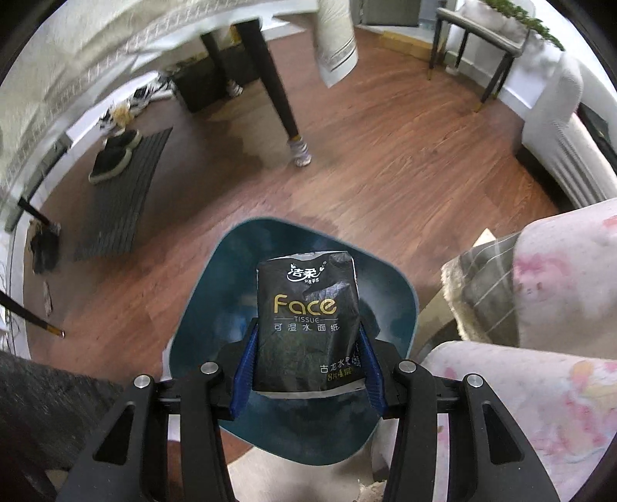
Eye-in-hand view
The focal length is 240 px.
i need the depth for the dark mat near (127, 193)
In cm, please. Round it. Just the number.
65
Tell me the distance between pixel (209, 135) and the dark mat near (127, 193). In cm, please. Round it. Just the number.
37
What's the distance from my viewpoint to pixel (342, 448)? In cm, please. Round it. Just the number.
18
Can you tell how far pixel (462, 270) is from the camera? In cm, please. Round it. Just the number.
26
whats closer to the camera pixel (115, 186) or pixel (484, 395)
pixel (484, 395)
